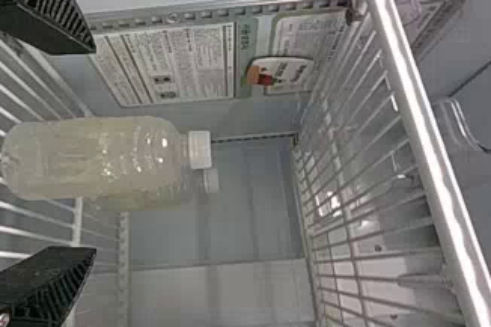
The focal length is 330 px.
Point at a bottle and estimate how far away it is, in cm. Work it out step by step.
Pixel: (85, 157)
Edges: (1, 162), (210, 151)
Span in pixels = √((210 − 1)² + (162 − 151)²) = 209 px
Physical span ≈ 15.9 cm
Depth = focal length × physical span / span in pixels = 330 × 15.9 / 209 = 25.1 cm
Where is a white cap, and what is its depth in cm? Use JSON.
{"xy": [201, 161], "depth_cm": 26.0}
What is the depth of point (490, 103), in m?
0.375
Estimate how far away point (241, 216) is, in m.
0.521
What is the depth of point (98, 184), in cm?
24.5
